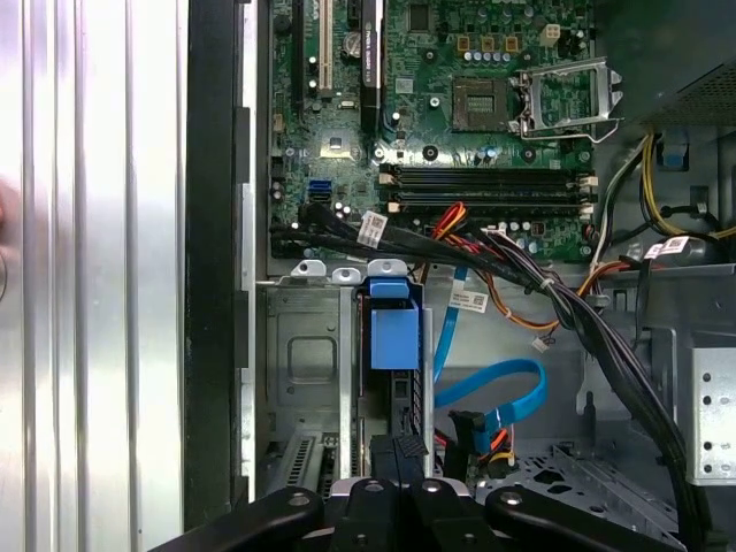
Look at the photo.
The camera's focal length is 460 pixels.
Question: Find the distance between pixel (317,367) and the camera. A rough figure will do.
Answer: about 35 cm

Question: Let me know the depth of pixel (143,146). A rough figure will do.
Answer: about 36 cm

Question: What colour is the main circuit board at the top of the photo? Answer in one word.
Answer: Green

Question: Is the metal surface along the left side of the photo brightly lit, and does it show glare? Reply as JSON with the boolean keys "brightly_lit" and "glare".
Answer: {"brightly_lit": true, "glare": true}

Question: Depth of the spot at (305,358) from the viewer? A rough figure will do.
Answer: about 35 cm

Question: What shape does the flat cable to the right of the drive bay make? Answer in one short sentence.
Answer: It bends round in a curved loop.

